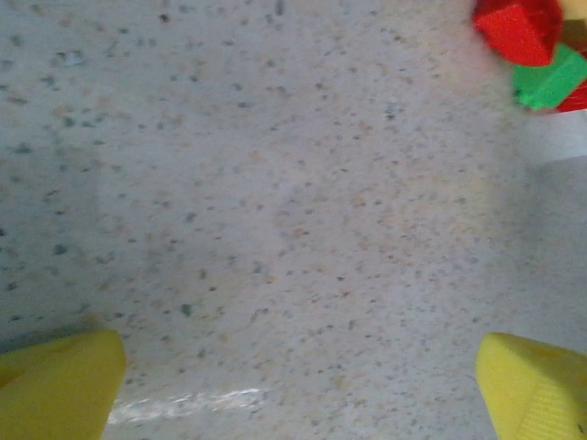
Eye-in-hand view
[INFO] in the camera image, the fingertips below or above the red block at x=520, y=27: below
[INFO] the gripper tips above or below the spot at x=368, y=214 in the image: below
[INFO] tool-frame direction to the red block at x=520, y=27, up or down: up
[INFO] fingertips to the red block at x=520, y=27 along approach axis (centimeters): 13.5
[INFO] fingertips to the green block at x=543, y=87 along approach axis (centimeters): 15.3
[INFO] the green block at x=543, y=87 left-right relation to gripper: right
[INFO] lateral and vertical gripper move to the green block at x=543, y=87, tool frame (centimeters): right by 14.1 / up by 4.8
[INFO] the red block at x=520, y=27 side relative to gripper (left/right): right
